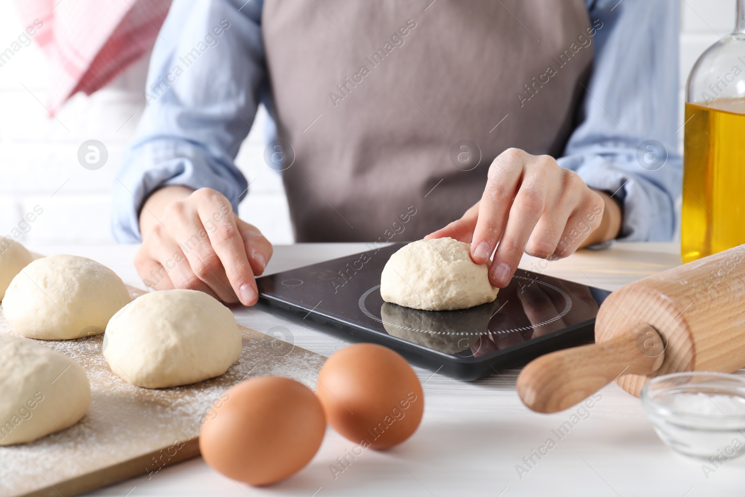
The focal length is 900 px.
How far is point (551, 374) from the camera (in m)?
0.40
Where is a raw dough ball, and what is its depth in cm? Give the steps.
Location: (172, 339)
Opposite edges: (104, 346), (239, 331)
Size in pixels = √((239 − 104)² + (346 − 331)²) = 136 px
True size ≈ 7.4 cm
Depth = focal length × true size ÷ size in pixels = 900 × 7.4 ÷ 136 = 49.0 cm
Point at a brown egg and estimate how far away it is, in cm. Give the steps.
Location: (263, 430)
Opposite edges: (202, 454), (322, 407)
Size in pixels = √((322 − 202)² + (454 − 407)²) = 129 px
True size ≈ 5.6 cm
Depth = focal length × true size ÷ size in pixels = 900 × 5.6 ÷ 129 = 39.1 cm
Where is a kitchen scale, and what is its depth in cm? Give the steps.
Location: (438, 332)
Opposite edges: (259, 294), (593, 332)
Size in pixels = √((593 − 259)² + (332 − 294)²) = 336 px
True size ≈ 20.0 cm
Depth = focal length × true size ÷ size in pixels = 900 × 20.0 ÷ 336 = 53.6 cm
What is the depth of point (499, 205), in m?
0.57
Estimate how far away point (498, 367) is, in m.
0.48
